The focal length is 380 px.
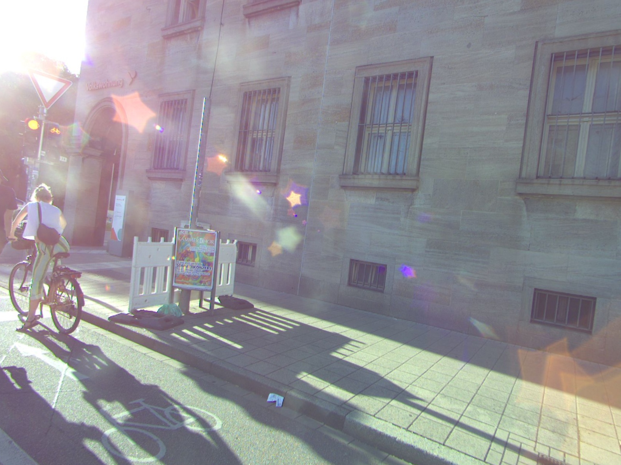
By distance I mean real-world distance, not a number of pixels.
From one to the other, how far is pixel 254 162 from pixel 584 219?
6838 millimetres

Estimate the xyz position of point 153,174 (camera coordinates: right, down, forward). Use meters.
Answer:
(-4.54, -1.62, 11.48)

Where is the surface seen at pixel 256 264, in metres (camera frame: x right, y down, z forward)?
(-1.26, 0.72, 9.11)

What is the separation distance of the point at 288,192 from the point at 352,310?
9.82 feet

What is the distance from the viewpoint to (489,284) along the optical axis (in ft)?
20.3

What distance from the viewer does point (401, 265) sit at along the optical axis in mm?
7113

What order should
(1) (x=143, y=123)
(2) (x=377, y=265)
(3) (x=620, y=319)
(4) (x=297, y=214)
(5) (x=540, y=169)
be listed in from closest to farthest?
(3) (x=620, y=319) → (5) (x=540, y=169) → (2) (x=377, y=265) → (4) (x=297, y=214) → (1) (x=143, y=123)

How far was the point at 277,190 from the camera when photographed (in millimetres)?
8939

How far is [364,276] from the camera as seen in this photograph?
772 cm

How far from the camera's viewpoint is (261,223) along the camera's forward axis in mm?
9144

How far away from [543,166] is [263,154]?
618cm

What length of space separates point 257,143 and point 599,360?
7857mm

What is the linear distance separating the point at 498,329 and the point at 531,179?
2400mm

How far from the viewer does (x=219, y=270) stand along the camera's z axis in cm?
628

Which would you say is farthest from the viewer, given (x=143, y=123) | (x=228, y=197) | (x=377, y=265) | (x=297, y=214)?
(x=143, y=123)

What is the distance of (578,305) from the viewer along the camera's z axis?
18.5ft

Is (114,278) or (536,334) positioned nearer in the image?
(536,334)

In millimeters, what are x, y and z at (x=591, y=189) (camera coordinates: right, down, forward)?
(4146, -610, 5442)

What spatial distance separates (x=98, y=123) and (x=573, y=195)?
48.2ft

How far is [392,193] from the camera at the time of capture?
24.0 feet

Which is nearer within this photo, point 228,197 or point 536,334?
point 536,334

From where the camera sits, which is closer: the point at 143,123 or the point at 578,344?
the point at 578,344

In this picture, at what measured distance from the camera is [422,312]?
6.78 m
